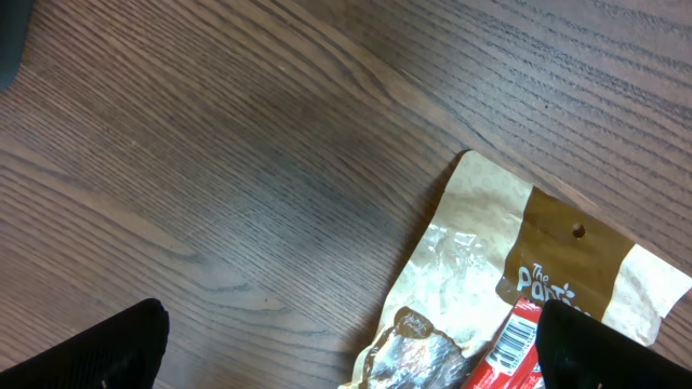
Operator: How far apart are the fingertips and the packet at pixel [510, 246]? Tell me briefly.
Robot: Approximately 0.127 m.
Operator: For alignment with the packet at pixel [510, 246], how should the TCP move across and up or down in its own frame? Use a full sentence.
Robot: Move the gripper 0.088 m to the right and 0.034 m down.
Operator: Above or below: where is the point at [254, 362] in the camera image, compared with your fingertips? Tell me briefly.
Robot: The point at [254, 362] appears below the fingertips in the camera image.
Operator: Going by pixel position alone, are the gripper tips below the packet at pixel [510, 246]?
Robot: Yes.
